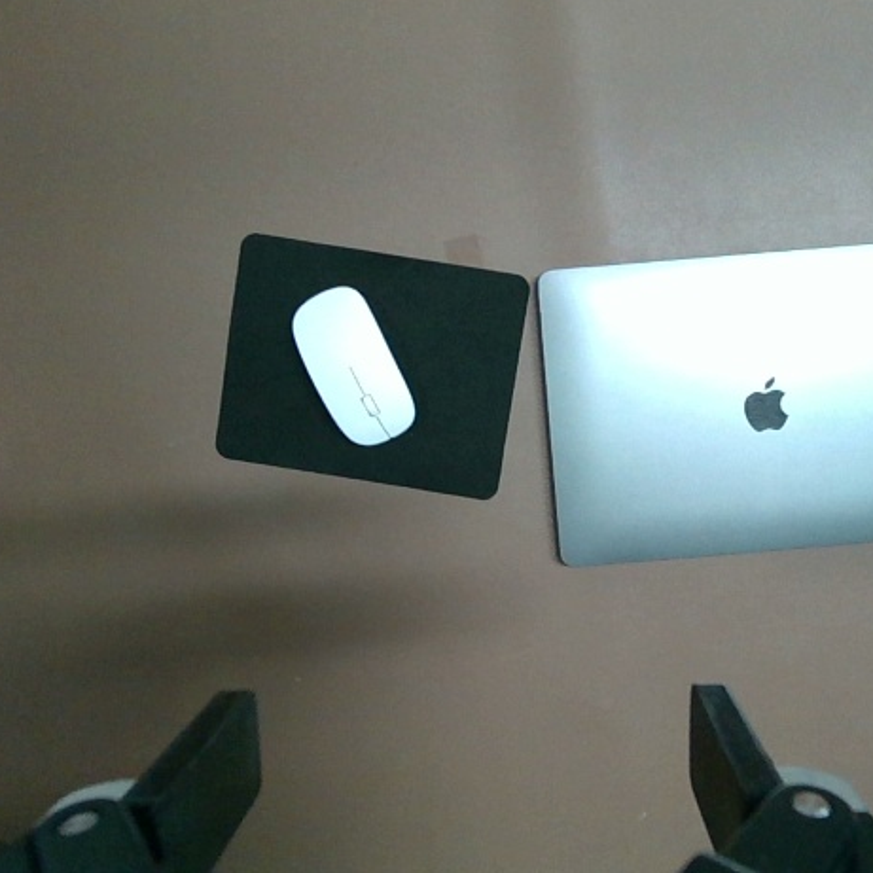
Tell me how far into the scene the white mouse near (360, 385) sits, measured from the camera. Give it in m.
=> 0.504 m
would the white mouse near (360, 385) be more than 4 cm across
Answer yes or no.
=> Yes
